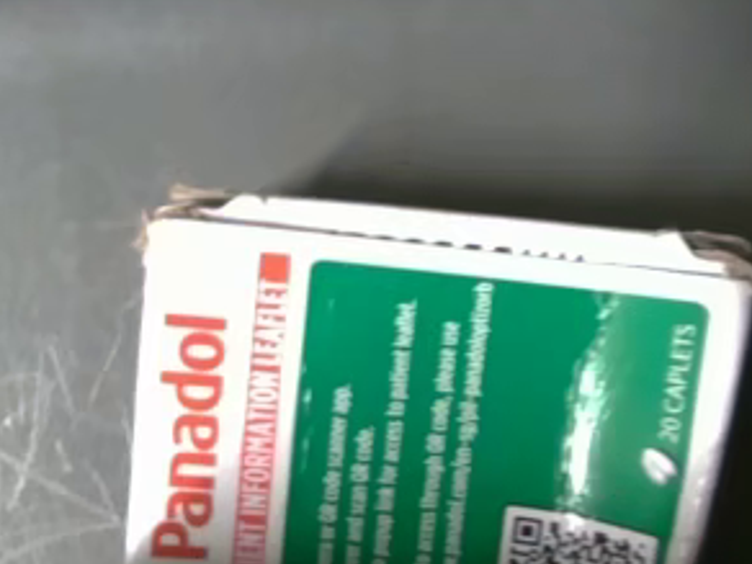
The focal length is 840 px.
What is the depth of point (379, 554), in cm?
7.3
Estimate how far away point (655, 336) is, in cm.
6.8
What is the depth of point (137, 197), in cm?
9.2
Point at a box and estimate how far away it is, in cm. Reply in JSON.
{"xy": [433, 400], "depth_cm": 7.2}
